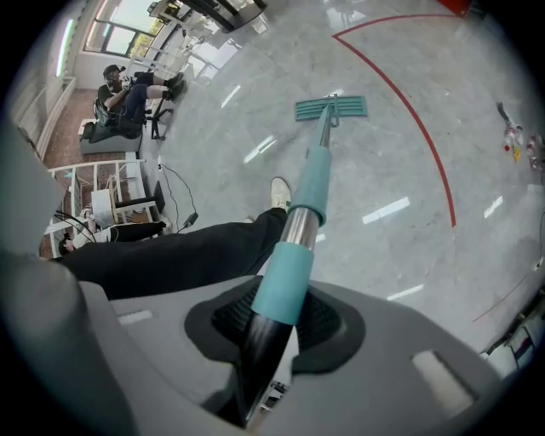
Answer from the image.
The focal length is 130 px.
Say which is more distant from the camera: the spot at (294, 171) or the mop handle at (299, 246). spot at (294, 171)
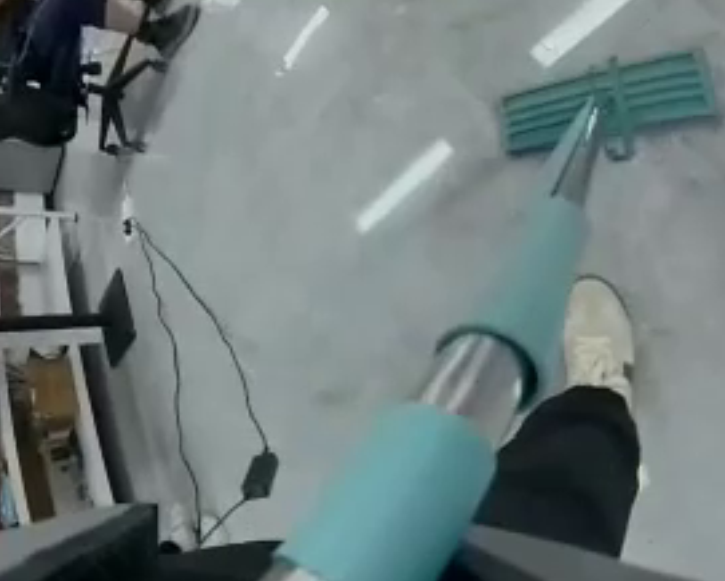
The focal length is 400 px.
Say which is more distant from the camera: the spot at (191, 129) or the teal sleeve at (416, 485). spot at (191, 129)
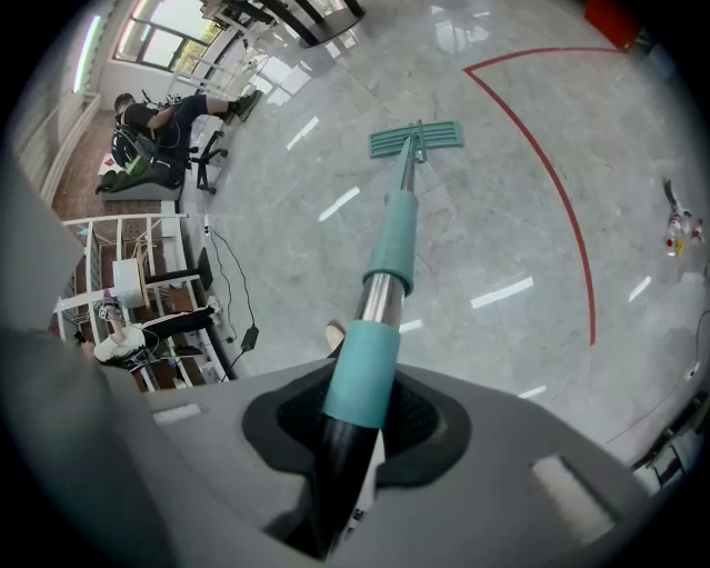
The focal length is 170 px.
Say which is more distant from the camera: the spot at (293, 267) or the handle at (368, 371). spot at (293, 267)
